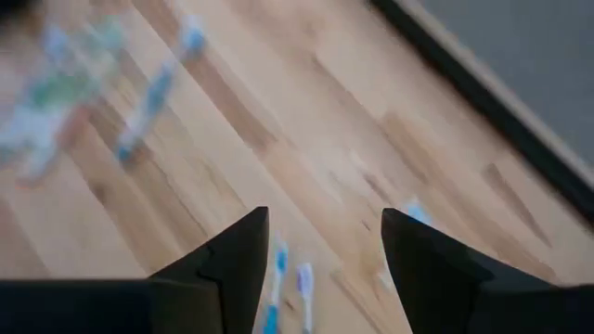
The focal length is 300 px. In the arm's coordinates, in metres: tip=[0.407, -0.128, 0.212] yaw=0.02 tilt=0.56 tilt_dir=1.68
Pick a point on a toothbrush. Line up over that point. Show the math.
Toothbrush: at (139, 123)
Spot straight below the gripper: (318, 225)
Gap right in the picture ≈ -0.212 m
Gap up in the picture ≈ 0.119 m
Picture right, in the arm's axes = (cos(yaw), sin(yaw)) = (cos(0.02), sin(0.02)) = (1.000, 0.020)
Picture up, in the arm's axes = (-sin(yaw), cos(yaw)) = (-0.020, 1.000)
Move = gap right × picture right + gap up × picture up = -0.212 × (1.000, 0.020) + 0.119 × (-0.020, 1.000) = (-0.214, 0.115) m
New position = tip + move = (0.407, -0.128) + (-0.214, 0.115) = (0.193, -0.013) m
Length of the move = √((-0.214)² + 0.115²) = 0.243 m
Lined up before the move (within 0.02 m)? 0.243 ≥ 0.02, so no
